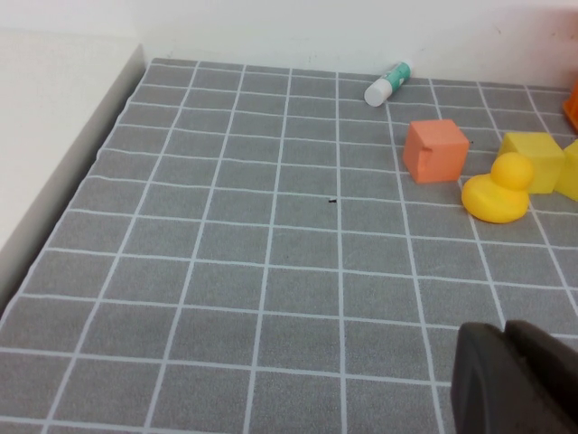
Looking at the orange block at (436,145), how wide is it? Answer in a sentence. The real-world width of the orange block at (436,145) is close to 52 mm.
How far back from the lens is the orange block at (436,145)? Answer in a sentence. The distance between the lens and the orange block at (436,145) is 421 mm.
